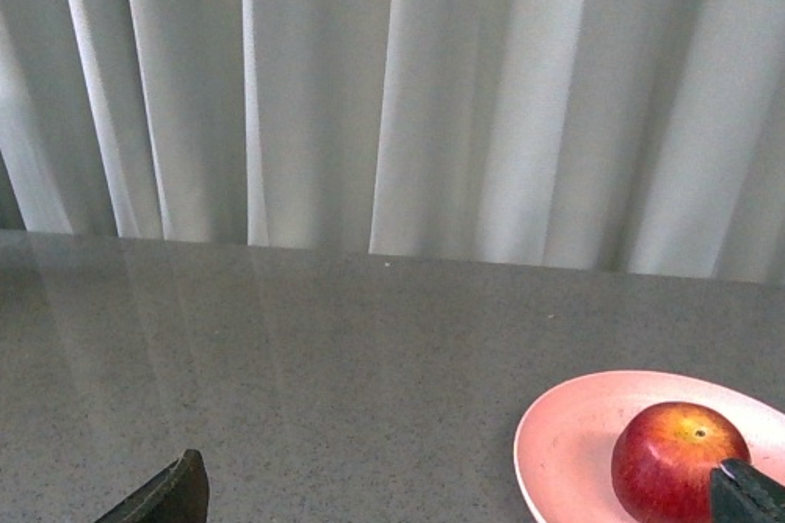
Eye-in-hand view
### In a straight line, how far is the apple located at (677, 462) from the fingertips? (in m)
0.299

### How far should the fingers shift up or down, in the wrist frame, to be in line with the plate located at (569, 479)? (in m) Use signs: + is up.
-0.224

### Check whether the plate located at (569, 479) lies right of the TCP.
Yes.

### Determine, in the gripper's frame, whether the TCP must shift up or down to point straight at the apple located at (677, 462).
down

